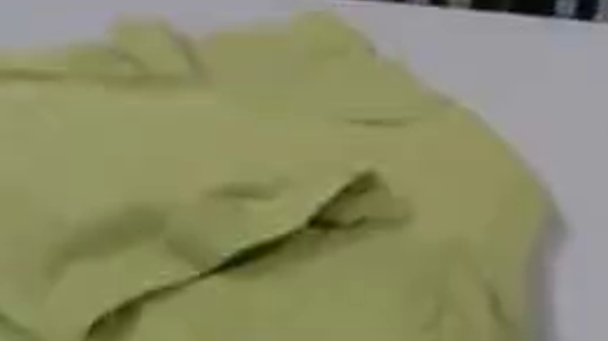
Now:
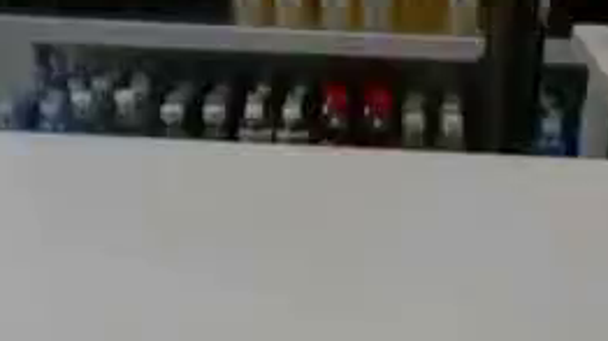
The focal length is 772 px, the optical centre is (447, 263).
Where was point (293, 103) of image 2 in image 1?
out of view
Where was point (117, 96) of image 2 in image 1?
out of view
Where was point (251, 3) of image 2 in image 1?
out of view
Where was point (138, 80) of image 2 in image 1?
out of view
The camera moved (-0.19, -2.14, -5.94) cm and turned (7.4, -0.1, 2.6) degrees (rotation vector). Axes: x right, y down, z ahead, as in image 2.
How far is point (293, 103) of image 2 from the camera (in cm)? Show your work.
Match in image 1: out of view, so can't triangulate
Depth ≈ 138.9 cm
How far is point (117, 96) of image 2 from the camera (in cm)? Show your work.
Match in image 1: out of view, so can't triangulate
Depth ≈ 134.1 cm
